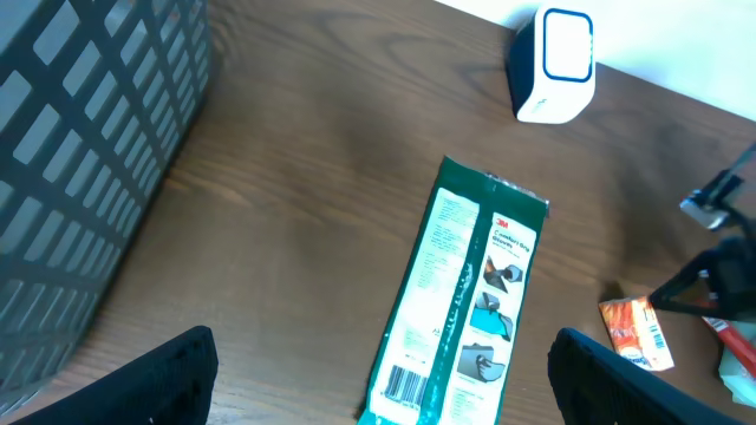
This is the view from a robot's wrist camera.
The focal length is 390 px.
Prompt: How far is it from the fingertips to the orange packet at pixel 629,314?
Response: roughly 16.8 inches

